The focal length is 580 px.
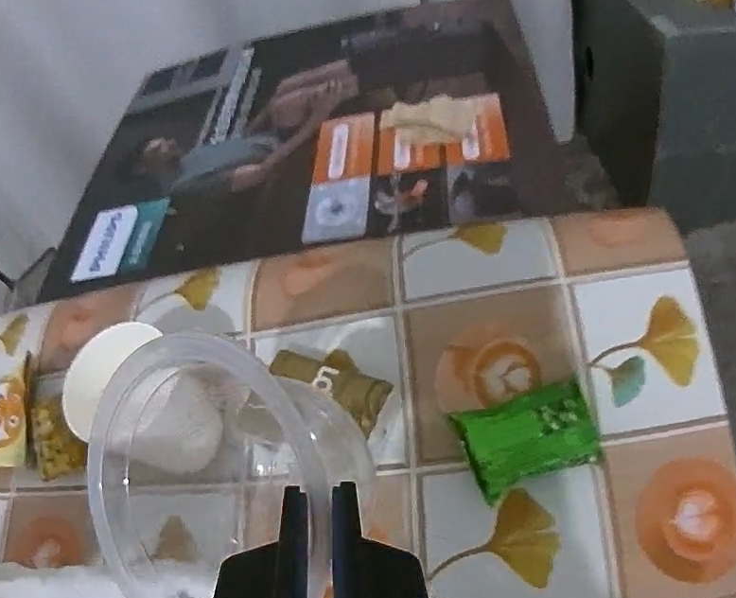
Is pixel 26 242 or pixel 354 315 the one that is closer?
pixel 354 315

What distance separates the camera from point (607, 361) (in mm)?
302

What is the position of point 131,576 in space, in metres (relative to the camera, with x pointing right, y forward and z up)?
(-0.065, 0.135, -0.076)

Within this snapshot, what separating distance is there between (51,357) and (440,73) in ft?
1.57

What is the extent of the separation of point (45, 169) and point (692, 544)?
1202 millimetres

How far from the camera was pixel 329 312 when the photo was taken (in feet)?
1.19

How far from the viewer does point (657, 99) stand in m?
0.69

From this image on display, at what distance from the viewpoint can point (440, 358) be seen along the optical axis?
33.0 centimetres

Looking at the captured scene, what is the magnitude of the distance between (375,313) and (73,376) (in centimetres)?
18.4

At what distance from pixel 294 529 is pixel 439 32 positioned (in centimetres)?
66.3

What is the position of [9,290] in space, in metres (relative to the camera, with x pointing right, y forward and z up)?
(-0.913, 1.274, 0.041)

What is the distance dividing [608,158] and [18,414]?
0.97 m

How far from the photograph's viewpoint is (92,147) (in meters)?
1.00

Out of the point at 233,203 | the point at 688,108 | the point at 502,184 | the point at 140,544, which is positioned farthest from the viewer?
the point at 688,108

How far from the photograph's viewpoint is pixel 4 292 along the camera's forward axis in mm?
1256

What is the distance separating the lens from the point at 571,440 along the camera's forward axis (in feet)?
0.89

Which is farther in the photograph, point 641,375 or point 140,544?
point 641,375

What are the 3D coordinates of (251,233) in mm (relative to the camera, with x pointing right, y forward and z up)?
(-106, 519, 61)

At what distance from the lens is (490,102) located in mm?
543

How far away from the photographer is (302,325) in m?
0.36

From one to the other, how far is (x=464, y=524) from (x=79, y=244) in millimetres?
514

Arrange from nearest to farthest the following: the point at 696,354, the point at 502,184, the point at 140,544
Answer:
the point at 140,544 < the point at 696,354 < the point at 502,184
